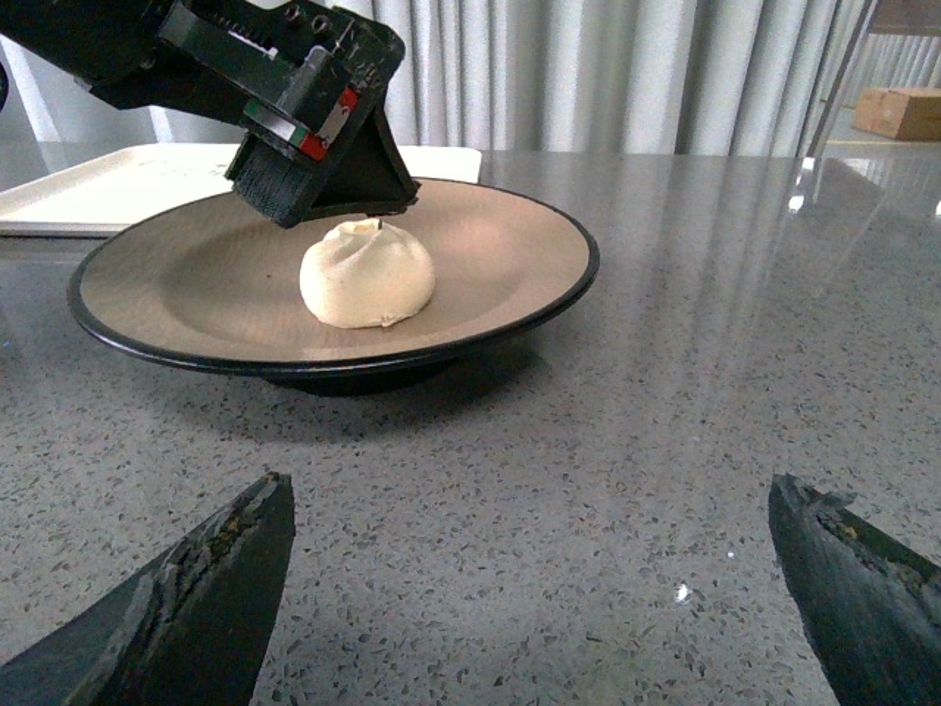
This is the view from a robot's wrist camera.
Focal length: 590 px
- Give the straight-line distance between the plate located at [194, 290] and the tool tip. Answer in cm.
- Approx. 22.3 cm.
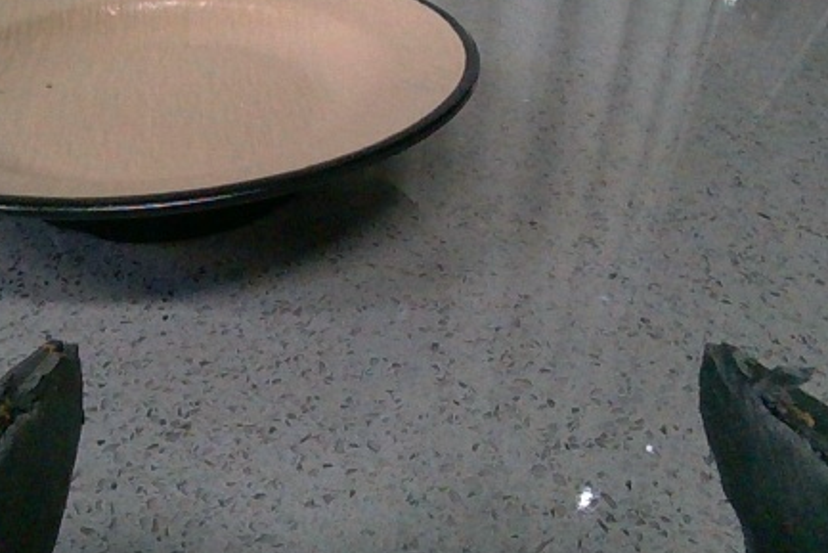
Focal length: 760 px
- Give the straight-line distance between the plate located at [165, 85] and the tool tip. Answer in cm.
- Approx. 23.0 cm.
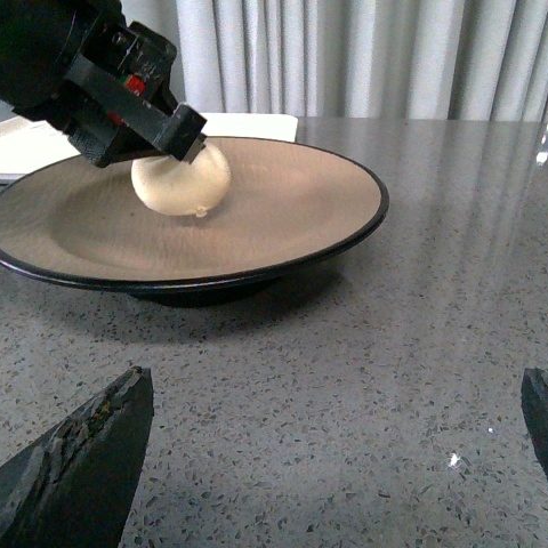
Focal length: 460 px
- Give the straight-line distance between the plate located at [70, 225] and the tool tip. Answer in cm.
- Approx. 22.1 cm.
